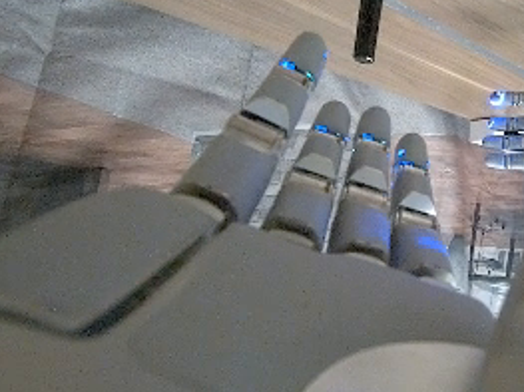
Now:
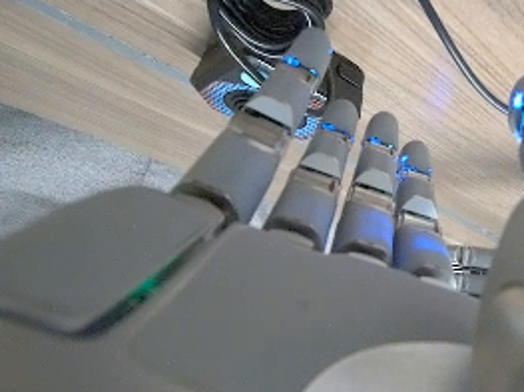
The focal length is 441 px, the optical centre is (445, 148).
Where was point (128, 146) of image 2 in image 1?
[235, 34]
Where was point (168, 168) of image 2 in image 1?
[268, 53]
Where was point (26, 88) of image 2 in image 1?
out of view
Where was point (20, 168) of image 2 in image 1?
[157, 59]
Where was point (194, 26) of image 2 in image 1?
out of view
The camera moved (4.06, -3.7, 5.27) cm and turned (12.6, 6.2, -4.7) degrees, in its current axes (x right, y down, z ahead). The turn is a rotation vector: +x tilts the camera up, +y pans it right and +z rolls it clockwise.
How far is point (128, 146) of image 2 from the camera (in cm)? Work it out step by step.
In image 1: (235, 34)
Lens distortion: small, but non-square pixels can throw off triangulation
Estimated depth ~ 54.2 cm
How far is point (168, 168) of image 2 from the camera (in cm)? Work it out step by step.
In image 1: (268, 53)
Lens distortion: small, but non-square pixels can throw off triangulation
Estimated depth ~ 59.6 cm
